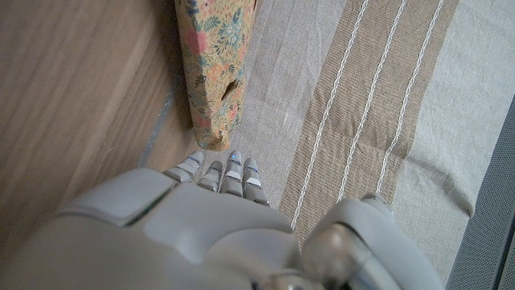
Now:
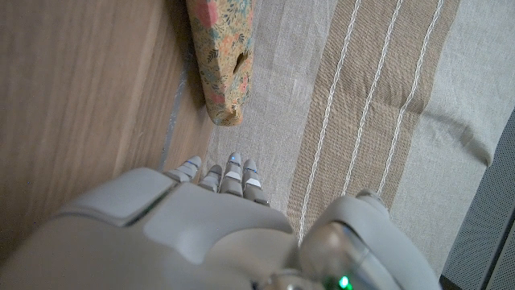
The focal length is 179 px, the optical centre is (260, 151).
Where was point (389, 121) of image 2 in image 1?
[375, 162]
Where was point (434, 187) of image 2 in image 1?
[420, 233]
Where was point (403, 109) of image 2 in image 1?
[388, 152]
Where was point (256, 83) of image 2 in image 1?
[248, 112]
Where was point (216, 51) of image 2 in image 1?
[204, 77]
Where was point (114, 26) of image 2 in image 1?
[93, 40]
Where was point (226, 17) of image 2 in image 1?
[216, 47]
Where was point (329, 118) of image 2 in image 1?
[317, 153]
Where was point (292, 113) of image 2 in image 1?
[281, 145]
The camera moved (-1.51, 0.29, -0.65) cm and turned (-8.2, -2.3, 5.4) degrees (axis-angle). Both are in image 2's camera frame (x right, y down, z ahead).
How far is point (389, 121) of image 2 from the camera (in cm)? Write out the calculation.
Match in image 1: (375, 162)
Lens distortion: small
With the camera's turn undone = (375, 162) rotated by (8.2, 2.3, -5.4) degrees = (385, 125)
Shift in x = 385 - 389 = -4 px, too small to triangulate
Depth by eye ≈ 52.6 cm
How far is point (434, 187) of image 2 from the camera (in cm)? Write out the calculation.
Match in image 1: (420, 233)
Lens distortion: small, but non-square pixels can throw off triangulation
Depth by eye ≈ 55.6 cm
